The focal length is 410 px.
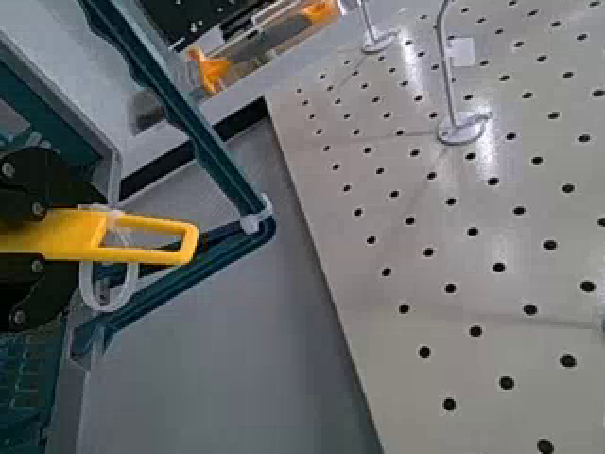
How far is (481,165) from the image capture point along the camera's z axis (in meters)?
0.29

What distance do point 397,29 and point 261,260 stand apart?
279 millimetres

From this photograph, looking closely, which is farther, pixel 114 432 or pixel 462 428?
pixel 114 432

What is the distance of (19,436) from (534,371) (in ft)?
0.82

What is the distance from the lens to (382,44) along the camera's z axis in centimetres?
42.7

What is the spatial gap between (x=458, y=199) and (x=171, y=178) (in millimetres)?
366

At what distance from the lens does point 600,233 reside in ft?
0.75

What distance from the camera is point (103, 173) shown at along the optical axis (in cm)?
29.9

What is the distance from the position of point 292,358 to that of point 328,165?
16.2 cm

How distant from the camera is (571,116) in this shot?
10.99 inches

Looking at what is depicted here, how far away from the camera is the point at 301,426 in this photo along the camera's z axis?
266mm

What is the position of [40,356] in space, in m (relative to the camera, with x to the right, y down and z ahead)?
(-0.143, 0.071, 0.212)

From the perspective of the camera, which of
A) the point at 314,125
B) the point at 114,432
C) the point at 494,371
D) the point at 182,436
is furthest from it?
the point at 314,125

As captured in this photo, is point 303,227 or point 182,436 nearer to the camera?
point 182,436

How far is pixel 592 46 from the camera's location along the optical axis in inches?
12.12

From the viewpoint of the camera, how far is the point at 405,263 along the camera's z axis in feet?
0.87

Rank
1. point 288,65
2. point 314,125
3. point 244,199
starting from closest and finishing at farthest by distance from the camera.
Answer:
point 244,199 → point 314,125 → point 288,65

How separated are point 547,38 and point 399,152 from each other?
0.14 m

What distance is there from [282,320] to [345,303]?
73 mm

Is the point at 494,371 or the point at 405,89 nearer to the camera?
the point at 494,371

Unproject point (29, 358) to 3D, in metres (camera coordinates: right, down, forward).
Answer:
(-0.151, 0.073, 0.214)

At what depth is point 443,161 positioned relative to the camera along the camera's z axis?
302 mm

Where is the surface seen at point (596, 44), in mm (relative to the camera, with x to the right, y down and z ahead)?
(209, -131, 307)
